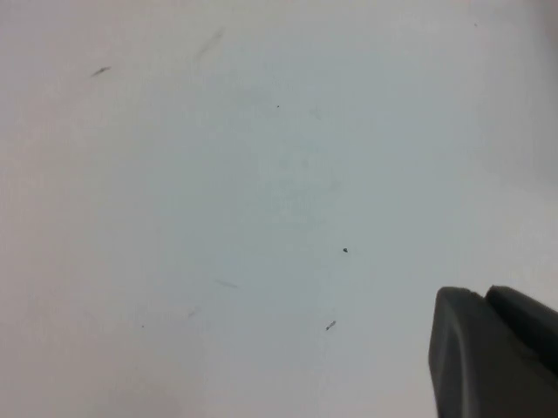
[request] What is the distance between the camera and the surface at (157, 220)? I need it in cm.
[reply] 30.8
[request] What is the distance between the camera and the surface at (418, 251)? I need it in cm.
[reply] 28.7
[request] What is the distance between the camera and the surface at (288, 301)? I need it in cm.
[reply] 26.4
[request] What is the distance between the camera and the surface at (488, 70)? I need it in cm.
[reply] 43.3
[request] What is the distance between the camera and the surface at (385, 380)? I need it in cm.
[reply] 23.1
[request] What is the distance between the camera and the surface at (78, 48)? I need it in cm.
[reply] 47.1
[request] What is the distance between the surface at (157, 220) and the surface at (78, 48), measured point to point? I need it in cm.
[reply] 24.7
[request] does the surface at (545, 401) sit further than 3 cm away from the lens
Yes or no?
[reply] Yes.
